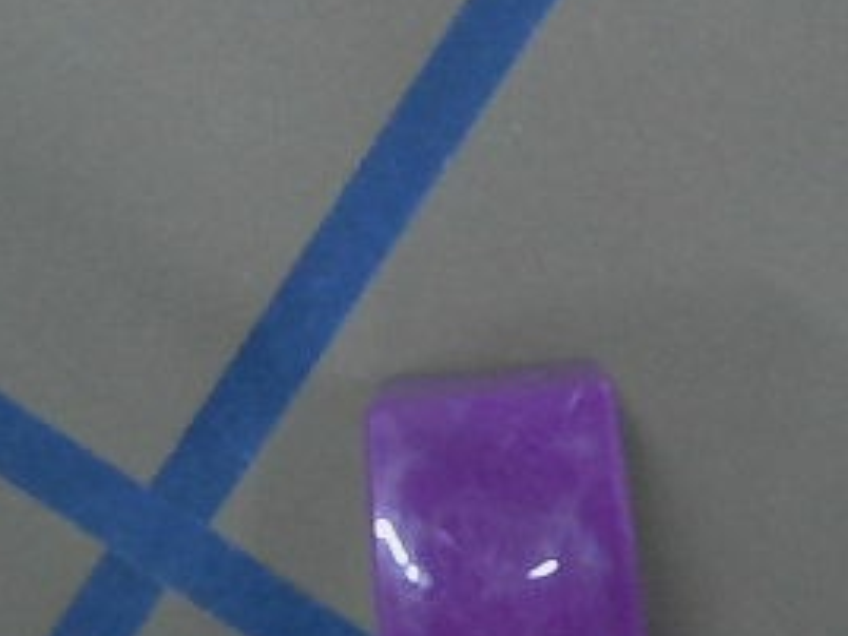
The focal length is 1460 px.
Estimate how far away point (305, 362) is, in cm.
19.7
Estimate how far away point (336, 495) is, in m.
0.198
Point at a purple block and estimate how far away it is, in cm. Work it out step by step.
Location: (498, 479)
Opposite edges: (378, 606), (636, 582)
Apparent span = √((636 - 378)² + (606 - 582)²) = 259 px
Real span ≈ 3.1 cm
Distance from the camera = focal length × real span / apparent span = 1460 × 3.1 / 259 = 17.5 cm
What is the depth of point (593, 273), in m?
0.195
